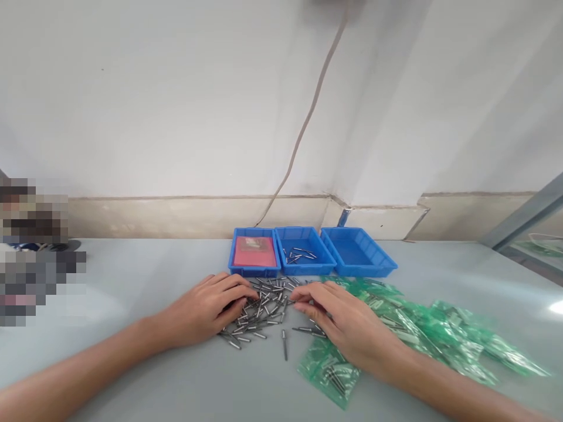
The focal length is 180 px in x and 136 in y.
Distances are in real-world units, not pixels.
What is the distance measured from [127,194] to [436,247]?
836 mm

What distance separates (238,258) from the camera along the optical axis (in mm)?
347

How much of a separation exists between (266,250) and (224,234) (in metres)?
0.196

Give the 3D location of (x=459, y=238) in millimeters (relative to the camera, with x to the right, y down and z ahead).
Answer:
(564, 119, 733)

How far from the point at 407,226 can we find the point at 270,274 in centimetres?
37.6

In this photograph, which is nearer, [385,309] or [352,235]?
[385,309]

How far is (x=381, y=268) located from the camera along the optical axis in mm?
374

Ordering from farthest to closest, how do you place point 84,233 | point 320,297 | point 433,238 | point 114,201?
point 433,238 > point 84,233 > point 114,201 > point 320,297

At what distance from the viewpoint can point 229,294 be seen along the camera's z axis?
0.890 feet

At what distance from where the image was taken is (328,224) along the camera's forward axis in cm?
55.6

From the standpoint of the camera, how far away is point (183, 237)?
1.683 feet

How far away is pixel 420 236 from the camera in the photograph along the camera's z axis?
70.5cm

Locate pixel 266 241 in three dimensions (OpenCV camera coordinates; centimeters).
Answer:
(-3.6, 9.0, 41.7)

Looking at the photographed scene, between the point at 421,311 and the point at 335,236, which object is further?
the point at 335,236

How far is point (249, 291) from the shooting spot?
0.296 m

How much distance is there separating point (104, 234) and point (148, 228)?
0.162 metres

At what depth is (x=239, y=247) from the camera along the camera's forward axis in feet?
1.233

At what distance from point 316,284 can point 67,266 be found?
0.493 m

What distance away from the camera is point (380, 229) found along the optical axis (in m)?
0.517

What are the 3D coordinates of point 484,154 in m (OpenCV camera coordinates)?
(0.460, -0.177, 0.531)

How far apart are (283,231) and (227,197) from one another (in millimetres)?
190

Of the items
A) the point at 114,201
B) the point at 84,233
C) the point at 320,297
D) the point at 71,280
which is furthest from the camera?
the point at 84,233

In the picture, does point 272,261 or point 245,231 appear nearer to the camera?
point 272,261
